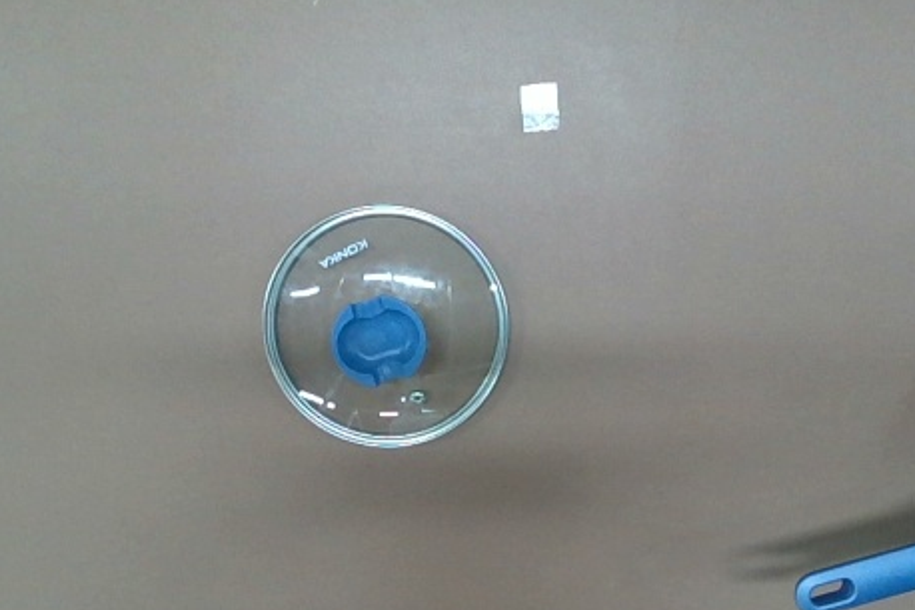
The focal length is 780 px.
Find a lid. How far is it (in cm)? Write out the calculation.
Pixel: (388, 357)
Endpoints: (262, 327), (508, 327)
Size in pixels = 508 − 262 = 246 px
Physical size ≈ 17.2 cm
Distance = focal length × physical size / size in pixels = 780 × 17.2 / 246 = 54.5 cm
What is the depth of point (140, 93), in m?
0.517
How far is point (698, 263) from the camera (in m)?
0.540
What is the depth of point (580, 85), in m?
0.517
